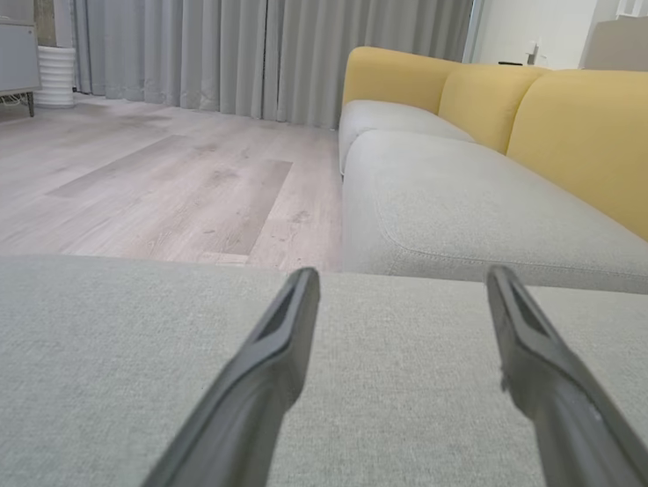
- spatial distance the surface at x=365, y=87 to the surface at x=280, y=246: 1.73 m
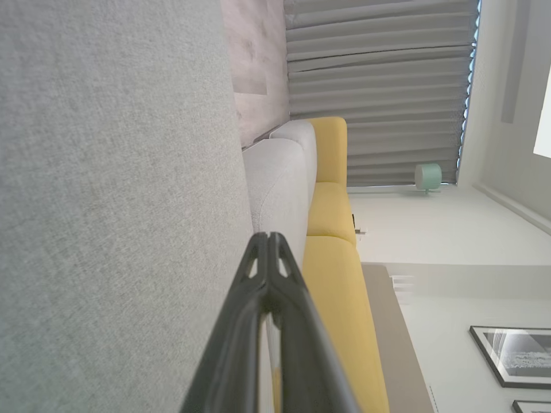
- spatial distance the surface at x=505, y=328 to the surface at x=360, y=163: 2.41 m
